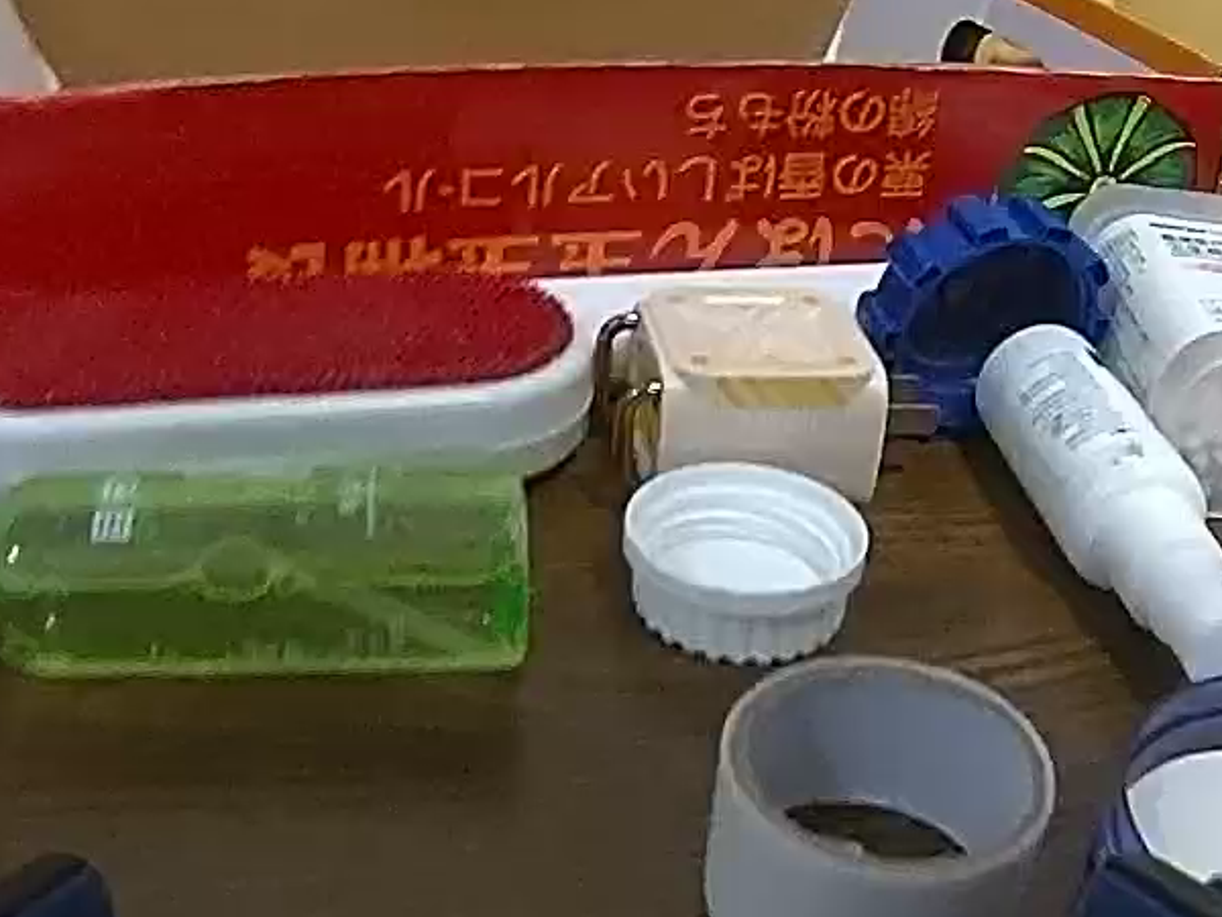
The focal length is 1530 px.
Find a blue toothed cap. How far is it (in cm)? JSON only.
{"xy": [978, 316], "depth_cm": 30.1}
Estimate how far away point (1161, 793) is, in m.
0.211
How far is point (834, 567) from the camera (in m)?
0.249
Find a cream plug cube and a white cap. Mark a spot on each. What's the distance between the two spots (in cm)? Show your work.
Cream plug cube: pixel (750, 382), depth ≈ 27.1 cm
White cap: pixel (742, 563), depth ≈ 24.7 cm
Gap in the image plane ≈ 3.1 cm
Depth gap = 27.1 − 24.7 = 2.4 cm
Total distance = √(gap in the image plane² + depth gap²) = √(3.1² + 2.4²) = 3.9 cm
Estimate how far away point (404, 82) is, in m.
0.297
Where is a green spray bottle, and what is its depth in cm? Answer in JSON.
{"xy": [247, 571], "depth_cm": 22.4}
